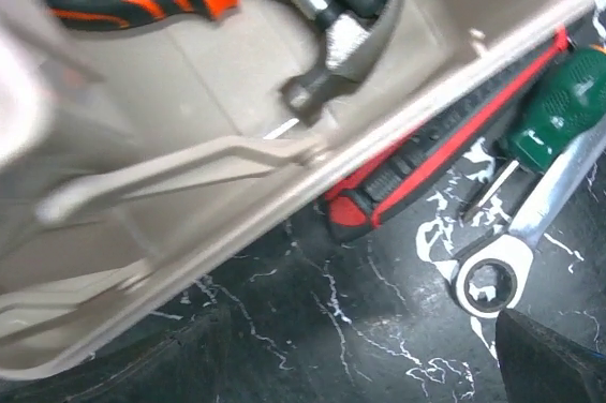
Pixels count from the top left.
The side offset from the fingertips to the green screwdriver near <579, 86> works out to 9.7 cm right.
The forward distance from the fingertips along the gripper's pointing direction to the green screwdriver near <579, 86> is 11.0 cm.
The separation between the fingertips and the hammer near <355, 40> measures 12.6 cm.
